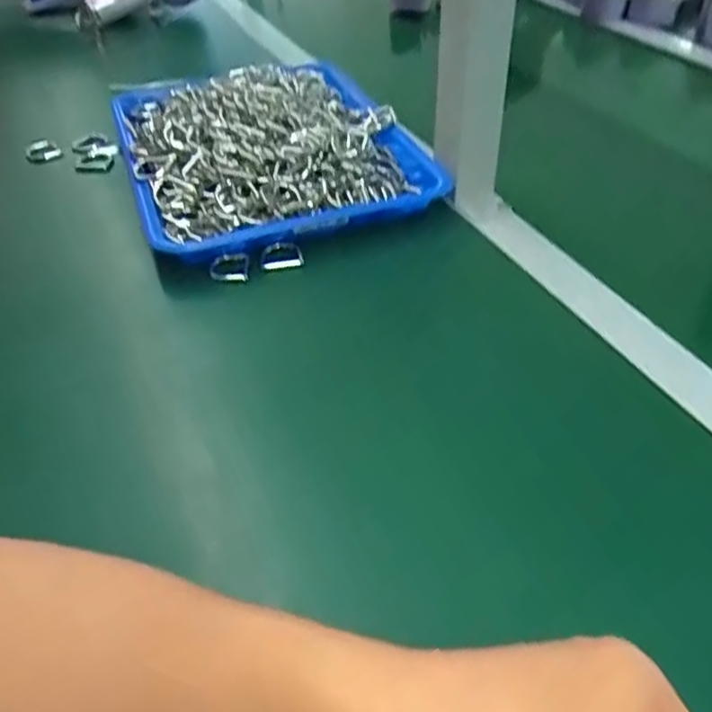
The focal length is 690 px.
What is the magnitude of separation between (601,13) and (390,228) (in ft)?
2.048

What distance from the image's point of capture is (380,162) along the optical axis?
60.4 cm

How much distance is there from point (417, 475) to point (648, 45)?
2.354ft

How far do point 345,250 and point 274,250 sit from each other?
5.8cm

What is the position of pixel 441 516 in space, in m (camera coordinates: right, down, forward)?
(0.080, 0.149, 0.639)

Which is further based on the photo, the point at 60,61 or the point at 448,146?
the point at 60,61

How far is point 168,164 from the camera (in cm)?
58.0

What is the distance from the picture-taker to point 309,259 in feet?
1.777

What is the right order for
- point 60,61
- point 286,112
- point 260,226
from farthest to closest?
point 60,61 > point 286,112 > point 260,226

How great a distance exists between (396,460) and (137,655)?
1.355ft

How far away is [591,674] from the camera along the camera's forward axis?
8.85 inches

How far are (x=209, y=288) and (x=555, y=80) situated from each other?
0.885 m

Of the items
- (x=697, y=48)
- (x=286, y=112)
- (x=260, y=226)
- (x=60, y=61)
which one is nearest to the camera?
(x=260, y=226)

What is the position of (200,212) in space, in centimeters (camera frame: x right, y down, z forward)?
(-12.3, -11.4, 54.7)

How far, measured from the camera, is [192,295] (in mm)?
535

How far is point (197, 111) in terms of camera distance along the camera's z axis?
2.070ft

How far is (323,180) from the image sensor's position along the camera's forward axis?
0.567 meters

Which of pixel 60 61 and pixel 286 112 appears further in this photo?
pixel 60 61

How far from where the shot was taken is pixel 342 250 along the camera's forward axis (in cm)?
55.5

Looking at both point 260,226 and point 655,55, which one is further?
point 655,55

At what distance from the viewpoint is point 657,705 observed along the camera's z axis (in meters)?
0.220

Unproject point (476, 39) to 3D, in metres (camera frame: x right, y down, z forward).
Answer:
(0.087, -0.229, 0.498)

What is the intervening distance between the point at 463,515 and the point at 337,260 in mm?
267
